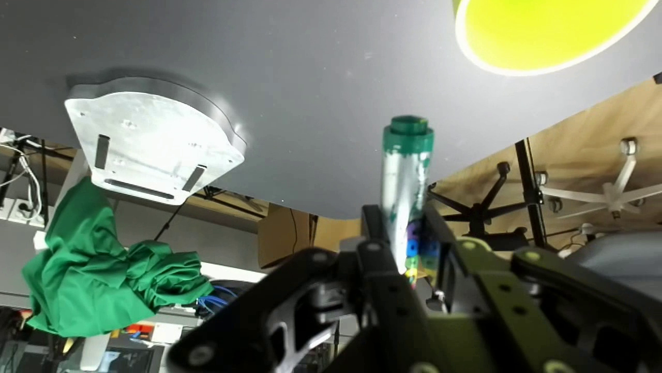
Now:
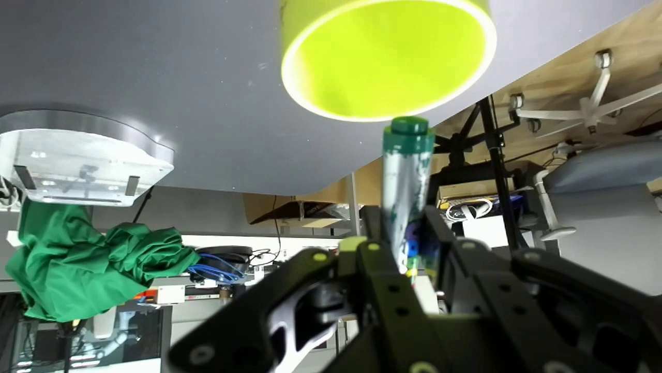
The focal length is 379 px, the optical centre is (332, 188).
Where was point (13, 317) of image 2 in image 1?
[3, 334]
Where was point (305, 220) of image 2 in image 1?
hidden
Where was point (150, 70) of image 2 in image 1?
[266, 45]
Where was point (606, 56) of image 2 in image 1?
[632, 143]
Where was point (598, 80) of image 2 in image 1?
[623, 166]
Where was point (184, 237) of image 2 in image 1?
[203, 264]
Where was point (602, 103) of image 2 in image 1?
[626, 190]
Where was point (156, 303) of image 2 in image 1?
[149, 341]
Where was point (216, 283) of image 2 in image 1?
hidden
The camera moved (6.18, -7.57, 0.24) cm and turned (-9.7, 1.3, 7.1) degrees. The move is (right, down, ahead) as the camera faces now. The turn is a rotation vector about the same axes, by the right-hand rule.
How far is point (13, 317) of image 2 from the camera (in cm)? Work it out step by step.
In image 1: (3, 334)
Lens distortion: small
With the camera's turn undone = (3, 334) rotated by (9.7, -1.3, -7.1) degrees = (23, 304)
Shift in y = 304 - 317 = -13 px
Pixels from centre = 304 - 188 = 116 px
Depth = (focal length * move down - pixels from centre * move ahead) / shift = (379 * (-7.57) - 116 * 0.24) / (-13) = (-2869.03 - 27.84) / (-13) = -2896.87 / (-13) = 222.8 cm
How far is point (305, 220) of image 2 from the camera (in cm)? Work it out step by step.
In image 1: hidden, so can't triangulate
Depth ~ 223.0 cm
